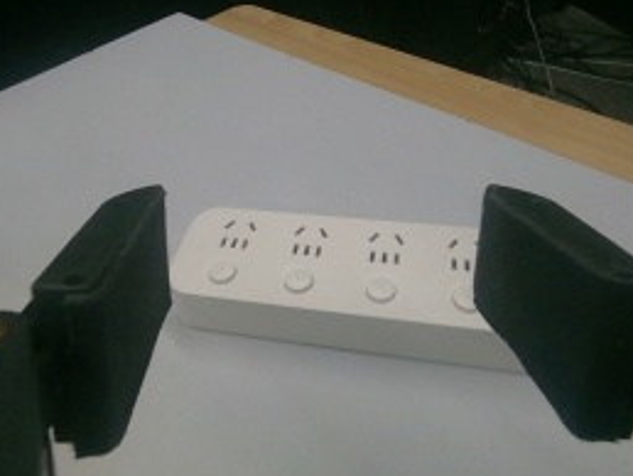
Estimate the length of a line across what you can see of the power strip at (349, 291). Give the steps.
True span ≈ 7.1 cm
Edges: (342, 346), (359, 220)
Apparent span = √((359 − 342)² + (346 − 220)²) = 127 px
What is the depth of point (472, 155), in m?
0.388
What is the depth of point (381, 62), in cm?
53.9
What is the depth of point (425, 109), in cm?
43.8
